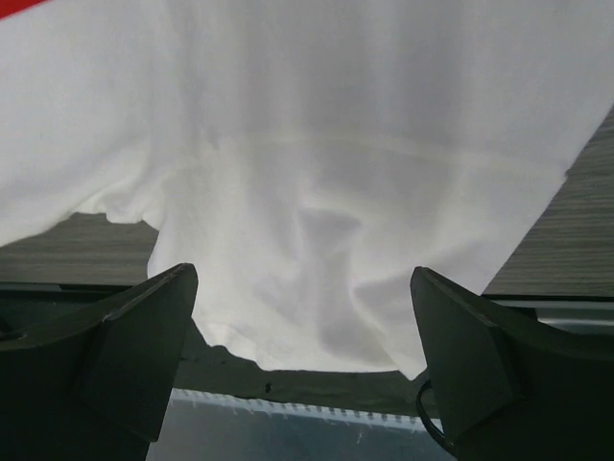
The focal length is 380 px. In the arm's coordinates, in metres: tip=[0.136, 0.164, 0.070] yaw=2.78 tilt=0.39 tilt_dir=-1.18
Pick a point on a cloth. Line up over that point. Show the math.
Cloth: at (314, 149)
Where the gripper would land: (334, 202)
Offset right in the picture ≈ -0.011 m
Offset up in the picture ≈ 0.029 m
Picture right, in the arm's axes = (cos(yaw), sin(yaw)) = (cos(2.78), sin(2.78)) = (-0.935, 0.354)
Picture up, in the arm's axes = (-sin(yaw), cos(yaw)) = (-0.354, -0.935)
Move = offset right * picture right + offset up * picture up = -0.011 * (-0.935, 0.354) + 0.029 * (-0.354, -0.935) = (0.000, -0.031) m
Goal = tip + move = (0.136, 0.164) + (0.000, -0.031) = (0.136, 0.133) m
Length of the move = sqrt(0.000^2 + (-0.031)^2) = 0.031 m
Lined up before moving (within 0.02 m)? 0.031 >= 0.02, so no
